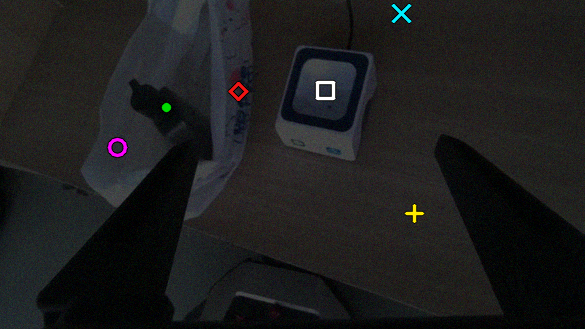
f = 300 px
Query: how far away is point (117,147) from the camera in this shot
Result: 0.379 m
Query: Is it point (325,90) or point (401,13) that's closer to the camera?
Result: point (325,90)
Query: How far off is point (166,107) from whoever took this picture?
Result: 0.327 m
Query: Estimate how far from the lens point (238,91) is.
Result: 0.373 m
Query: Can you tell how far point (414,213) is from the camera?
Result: 0.337 m
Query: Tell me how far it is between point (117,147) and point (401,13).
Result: 0.416 m
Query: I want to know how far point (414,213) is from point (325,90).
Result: 0.170 m
